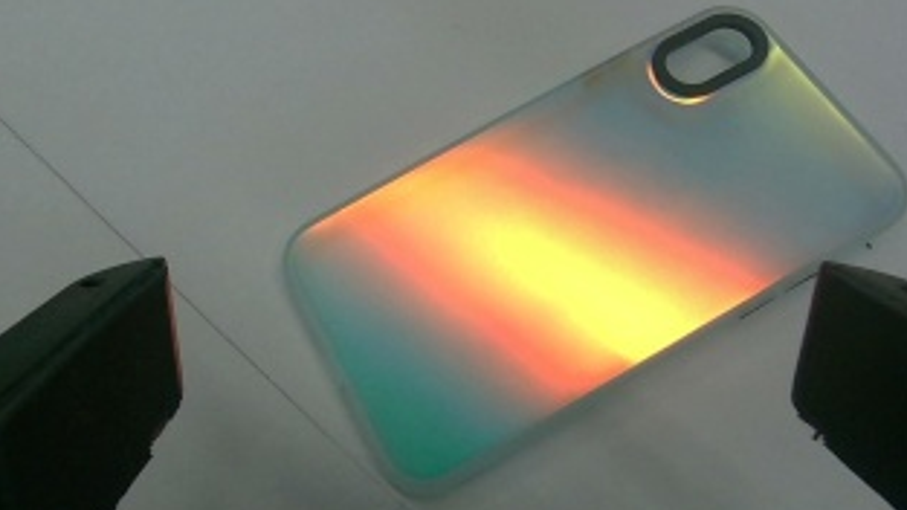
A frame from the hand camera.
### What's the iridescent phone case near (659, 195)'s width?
About 7.6 centimetres.

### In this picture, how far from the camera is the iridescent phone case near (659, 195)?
About 16.9 centimetres.

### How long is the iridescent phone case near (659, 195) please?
About 15.5 centimetres.

